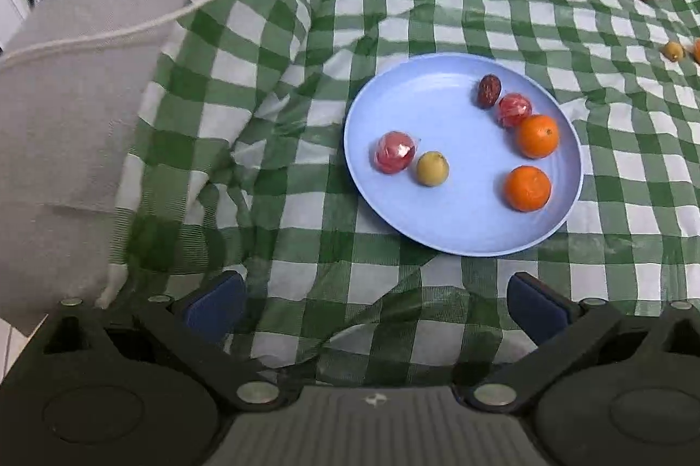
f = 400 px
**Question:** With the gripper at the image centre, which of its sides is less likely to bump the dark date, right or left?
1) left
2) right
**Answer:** 1) left

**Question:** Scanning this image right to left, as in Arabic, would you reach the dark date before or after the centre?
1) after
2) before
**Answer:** 2) before

